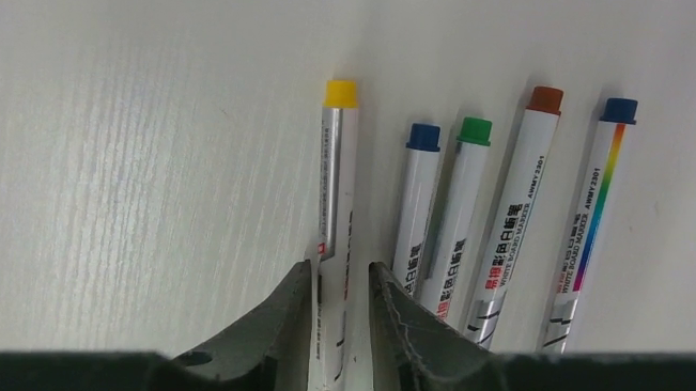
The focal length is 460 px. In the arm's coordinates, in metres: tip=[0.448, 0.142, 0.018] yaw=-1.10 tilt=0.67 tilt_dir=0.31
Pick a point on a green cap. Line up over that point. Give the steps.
Green cap: pixel (475, 128)
Going straight down, the gripper lands at: (340, 270)
Error right in the picture ≈ 0.041 m
Error up in the picture ≈ 0.045 m
Picture right, in the arm's axes = (cos(yaw), sin(yaw)) = (cos(-1.10), sin(-1.10)) = (0.454, -0.891)
Picture up, in the arm's axes = (-sin(yaw), cos(yaw)) = (0.891, 0.454)
Move = error right × picture right + error up × picture up = 0.041 × (0.454, -0.891) + 0.045 × (0.891, 0.454) = (0.059, -0.016) m
New position = tip + move = (0.448, 0.142) + (0.059, -0.016) = (0.507, 0.126) m
Distance to move = √(0.059² + (-0.016)²) = 0.061 m
Lined up already (within 0.02 m)? 0.061 ≥ 0.02, so no
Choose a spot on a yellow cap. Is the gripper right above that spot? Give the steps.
Yellow cap: pixel (339, 88)
Going straight down, the gripper lands at: (340, 270)
Error right in the picture ≈ 0.000 m
Error up in the picture ≈ 0.057 m
Picture right, in the arm's axes = (cos(yaw), sin(yaw)) = (cos(-1.10), sin(-1.10)) = (0.454, -0.891)
Picture up, in the arm's axes = (-sin(yaw), cos(yaw)) = (0.891, 0.454)
Move = error right × picture right + error up × picture up = 0.000 × (0.454, -0.891) + 0.057 × (0.891, 0.454) = (0.051, 0.026) m
New position = tip + move = (0.448, 0.142) + (0.051, 0.026) = (0.499, 0.168) m
Distance to move = √(0.051² + 0.026²) = 0.057 m
Lined up (within 0.02 m)? 0.057 ≥ 0.02, so no
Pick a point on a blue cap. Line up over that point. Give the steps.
Blue cap: pixel (619, 112)
Going straight down, the gripper lands at: (340, 270)
Error right in the picture ≈ 0.088 m
Error up in the picture ≈ 0.050 m
Picture right, in the arm's axes = (cos(yaw), sin(yaw)) = (cos(-1.10), sin(-1.10)) = (0.454, -0.891)
Picture up, in the arm's axes = (-sin(yaw), cos(yaw)) = (0.891, 0.454)
Move = error right × picture right + error up × picture up = 0.088 × (0.454, -0.891) + 0.050 × (0.891, 0.454) = (0.085, -0.056) m
New position = tip + move = (0.448, 0.142) + (0.085, -0.056) = (0.533, 0.086) m
Distance to move = √(0.085² + (-0.056)²) = 0.102 m
Lined up already (within 0.02 m)? 0.102 ≥ 0.02, so no
